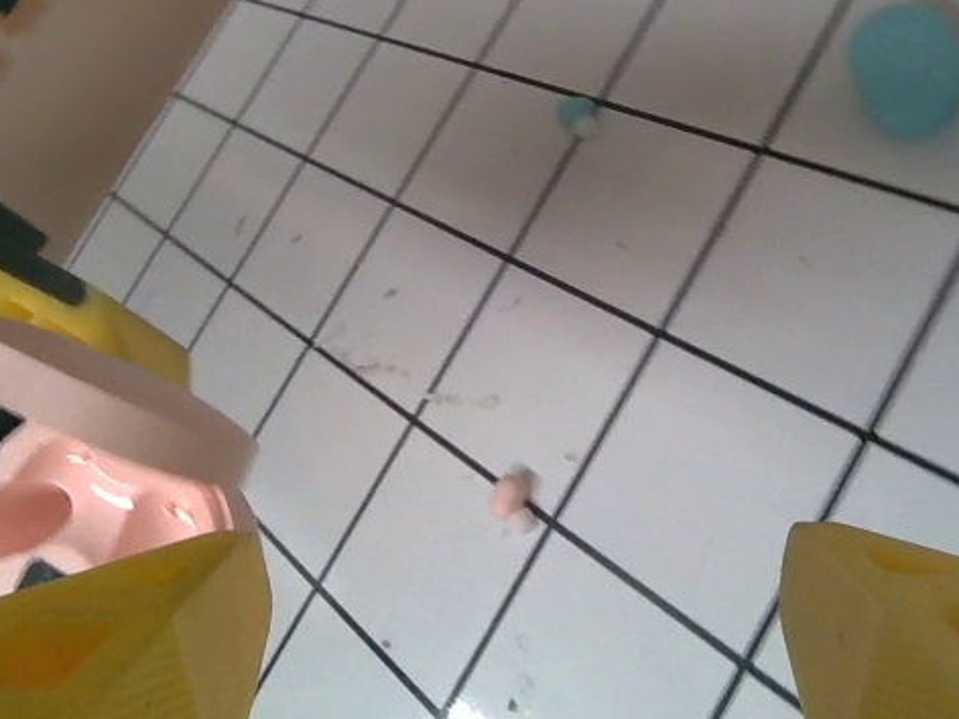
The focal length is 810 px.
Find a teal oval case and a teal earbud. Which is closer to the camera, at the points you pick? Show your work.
Teal oval case: pixel (909, 68), depth ≈ 33.4 cm
Teal earbud: pixel (576, 114), depth ≈ 43.5 cm
Depths: 33.4 < 43.5
Answer: teal oval case
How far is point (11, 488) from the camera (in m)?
0.149
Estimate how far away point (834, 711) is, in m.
0.079
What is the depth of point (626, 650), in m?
0.329
